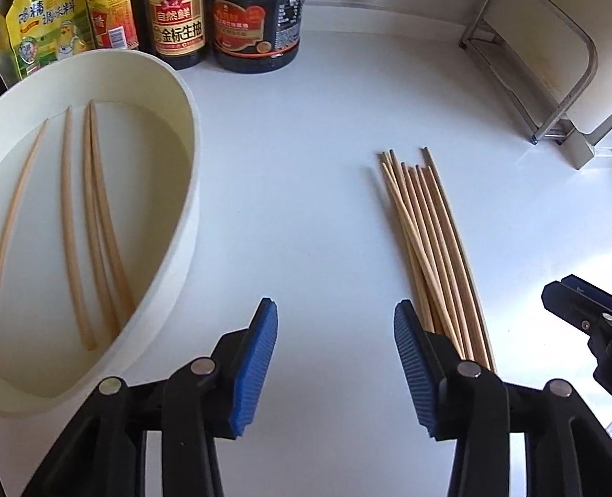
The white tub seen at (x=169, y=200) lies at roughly 8.5 inches from the camera.
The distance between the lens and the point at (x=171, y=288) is 6.5 inches.
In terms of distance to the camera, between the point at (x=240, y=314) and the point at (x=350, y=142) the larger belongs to the point at (x=350, y=142).
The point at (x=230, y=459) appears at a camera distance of 7.0 inches.
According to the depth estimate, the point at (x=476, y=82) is 14.2 inches from the camera.
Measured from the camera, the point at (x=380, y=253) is 9.6 inches away.
